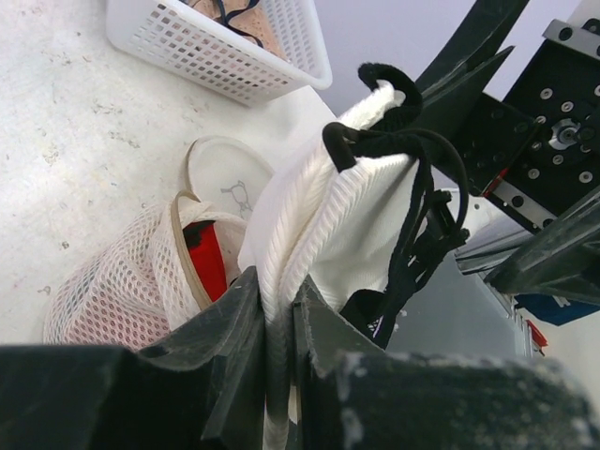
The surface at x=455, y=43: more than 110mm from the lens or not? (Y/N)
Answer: Y
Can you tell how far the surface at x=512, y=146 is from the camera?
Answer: 213mm
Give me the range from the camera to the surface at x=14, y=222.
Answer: 282mm
